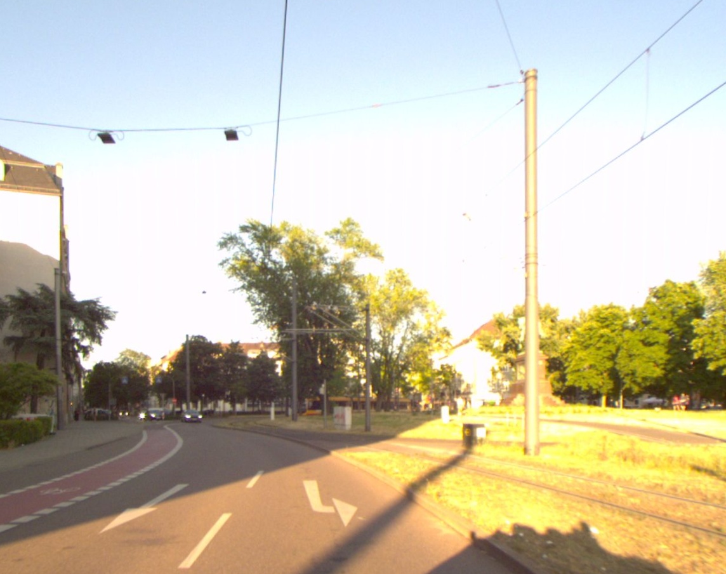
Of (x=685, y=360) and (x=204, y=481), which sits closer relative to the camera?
(x=204, y=481)

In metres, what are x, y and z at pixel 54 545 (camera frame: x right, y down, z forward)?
(-4.04, 3.29, 6.59)

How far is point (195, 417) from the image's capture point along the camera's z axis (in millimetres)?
60063

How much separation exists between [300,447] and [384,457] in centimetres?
618

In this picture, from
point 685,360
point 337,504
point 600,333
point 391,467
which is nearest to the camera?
point 337,504

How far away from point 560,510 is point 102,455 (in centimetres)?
1783

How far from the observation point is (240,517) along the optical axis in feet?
27.4

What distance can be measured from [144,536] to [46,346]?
37.3m

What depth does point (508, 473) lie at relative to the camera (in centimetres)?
1364

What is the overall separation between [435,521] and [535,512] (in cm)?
160

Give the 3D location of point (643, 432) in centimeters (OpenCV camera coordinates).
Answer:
(1257, 679, 2724)

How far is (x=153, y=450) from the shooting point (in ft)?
72.8

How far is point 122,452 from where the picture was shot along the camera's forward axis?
2171cm

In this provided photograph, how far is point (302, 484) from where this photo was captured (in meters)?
11.9

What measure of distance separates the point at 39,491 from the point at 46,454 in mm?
10220

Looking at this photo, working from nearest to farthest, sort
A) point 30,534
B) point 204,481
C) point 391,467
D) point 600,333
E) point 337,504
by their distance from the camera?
point 30,534 < point 337,504 < point 204,481 < point 391,467 < point 600,333

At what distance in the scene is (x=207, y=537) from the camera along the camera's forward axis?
7.01 m

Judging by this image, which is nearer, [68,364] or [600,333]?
[68,364]

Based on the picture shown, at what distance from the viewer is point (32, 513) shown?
8743 mm

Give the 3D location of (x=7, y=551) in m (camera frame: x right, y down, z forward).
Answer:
(-4.45, 3.23, 6.24)

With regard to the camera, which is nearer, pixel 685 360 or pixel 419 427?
pixel 419 427

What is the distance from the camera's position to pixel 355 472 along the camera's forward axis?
45.6 feet

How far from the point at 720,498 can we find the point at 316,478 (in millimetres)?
7650
